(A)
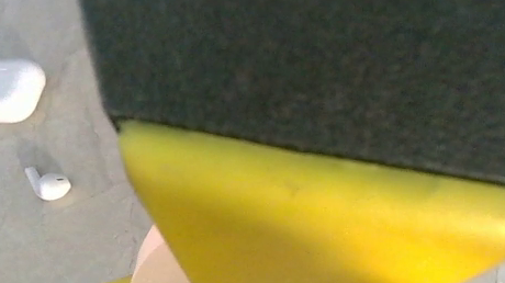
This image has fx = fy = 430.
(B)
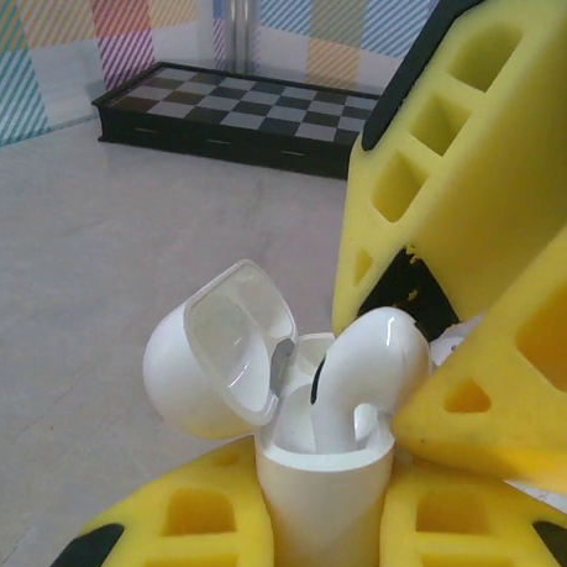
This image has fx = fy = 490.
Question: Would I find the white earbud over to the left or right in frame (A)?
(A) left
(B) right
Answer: (A)

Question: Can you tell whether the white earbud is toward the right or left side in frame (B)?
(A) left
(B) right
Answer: (B)

